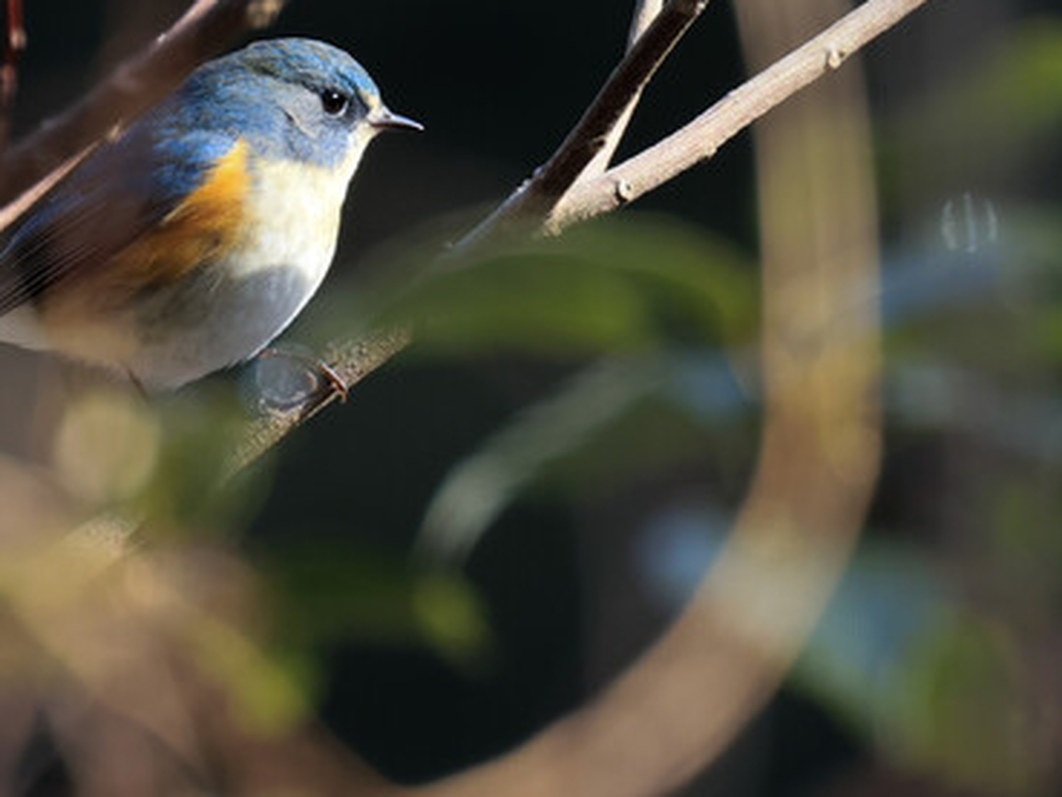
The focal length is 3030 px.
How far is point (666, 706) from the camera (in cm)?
54.0
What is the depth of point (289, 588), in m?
0.493
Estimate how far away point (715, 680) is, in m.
0.539
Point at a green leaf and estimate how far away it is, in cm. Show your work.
Pixel: (568, 292)
Endpoints: (341, 303), (752, 283)
Apparent size = sqrt((752 - 341)**2 + (303 - 283)**2) = 411 px
Physical size ~ 6.7 cm
Distance from the camera = focal length * physical size / apparent size = 3030 * 6.7 / 411 = 49.4 cm
